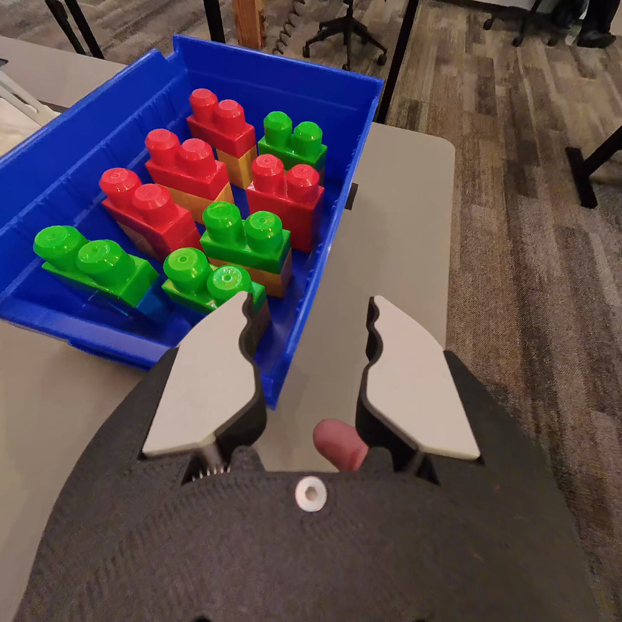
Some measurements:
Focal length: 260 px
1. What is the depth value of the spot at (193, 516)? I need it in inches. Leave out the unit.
1.9
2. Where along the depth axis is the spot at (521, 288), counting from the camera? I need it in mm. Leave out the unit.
1213
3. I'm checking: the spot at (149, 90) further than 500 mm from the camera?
No.
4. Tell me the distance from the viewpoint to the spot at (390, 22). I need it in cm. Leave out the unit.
255.4
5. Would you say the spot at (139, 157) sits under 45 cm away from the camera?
Yes.
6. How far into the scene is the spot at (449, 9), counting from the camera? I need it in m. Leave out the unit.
2.813
